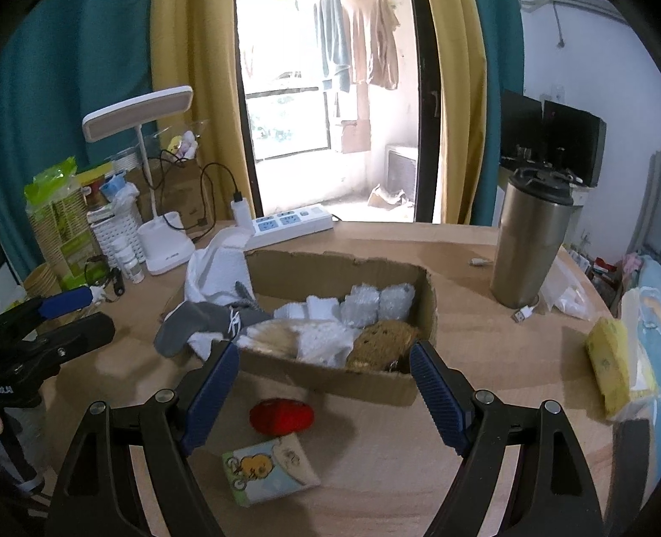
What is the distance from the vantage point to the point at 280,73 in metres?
1.647

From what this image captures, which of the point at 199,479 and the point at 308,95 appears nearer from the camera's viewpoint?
the point at 199,479

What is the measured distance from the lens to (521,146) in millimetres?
1085

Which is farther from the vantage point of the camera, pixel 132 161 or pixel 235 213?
pixel 132 161

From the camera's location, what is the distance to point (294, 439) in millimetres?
165

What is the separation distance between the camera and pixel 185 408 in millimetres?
64

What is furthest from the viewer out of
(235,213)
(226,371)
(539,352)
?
(235,213)

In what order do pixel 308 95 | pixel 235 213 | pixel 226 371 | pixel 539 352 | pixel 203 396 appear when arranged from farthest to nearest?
pixel 308 95 > pixel 235 213 > pixel 539 352 > pixel 226 371 > pixel 203 396

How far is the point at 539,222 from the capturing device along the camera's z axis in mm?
205

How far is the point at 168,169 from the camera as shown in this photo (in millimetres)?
401

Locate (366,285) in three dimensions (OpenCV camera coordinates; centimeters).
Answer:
(3.7, 1.6, 26.1)

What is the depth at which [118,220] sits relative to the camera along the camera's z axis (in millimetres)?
364

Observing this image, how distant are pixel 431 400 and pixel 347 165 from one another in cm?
253.7

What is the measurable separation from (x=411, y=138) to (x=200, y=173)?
2.361 m

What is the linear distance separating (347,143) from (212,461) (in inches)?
98.78

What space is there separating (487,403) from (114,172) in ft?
1.963

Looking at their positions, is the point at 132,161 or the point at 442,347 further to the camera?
the point at 132,161

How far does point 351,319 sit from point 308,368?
9.0 centimetres

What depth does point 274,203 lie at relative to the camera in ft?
7.643

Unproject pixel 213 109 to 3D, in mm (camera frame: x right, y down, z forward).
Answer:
(-261, -362, 468)

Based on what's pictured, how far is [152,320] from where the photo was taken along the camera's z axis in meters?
0.307

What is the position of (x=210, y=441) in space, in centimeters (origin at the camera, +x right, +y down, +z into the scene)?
(-10.7, 15.6, 17.8)

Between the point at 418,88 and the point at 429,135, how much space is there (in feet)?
0.745
